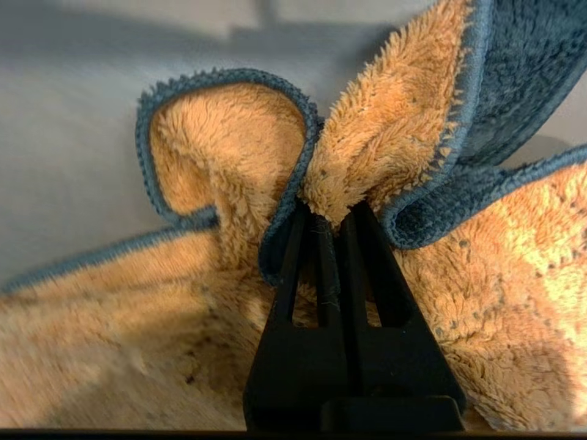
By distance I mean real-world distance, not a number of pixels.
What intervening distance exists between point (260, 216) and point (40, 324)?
0.072m

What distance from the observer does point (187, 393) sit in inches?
4.62

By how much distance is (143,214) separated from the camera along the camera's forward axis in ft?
0.406

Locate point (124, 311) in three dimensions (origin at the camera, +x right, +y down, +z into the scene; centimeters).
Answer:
(-5.0, 2.7, 11.7)

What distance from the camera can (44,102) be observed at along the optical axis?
12.1cm

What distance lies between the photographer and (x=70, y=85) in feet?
0.401

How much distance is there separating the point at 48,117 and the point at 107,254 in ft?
0.149

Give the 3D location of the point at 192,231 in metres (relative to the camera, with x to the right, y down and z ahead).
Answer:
(-0.031, 0.004, 0.121)

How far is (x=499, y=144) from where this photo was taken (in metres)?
0.119

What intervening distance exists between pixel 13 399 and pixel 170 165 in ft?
0.277

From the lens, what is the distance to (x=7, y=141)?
120mm

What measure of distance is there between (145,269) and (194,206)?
0.024 m

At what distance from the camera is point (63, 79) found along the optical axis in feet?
0.400

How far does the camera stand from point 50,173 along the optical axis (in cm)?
12.3

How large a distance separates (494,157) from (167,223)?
101mm

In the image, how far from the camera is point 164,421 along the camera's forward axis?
0.386 ft

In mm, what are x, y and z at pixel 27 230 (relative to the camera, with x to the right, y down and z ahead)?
(-83, 3, 125)

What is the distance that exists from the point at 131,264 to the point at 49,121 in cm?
5.0
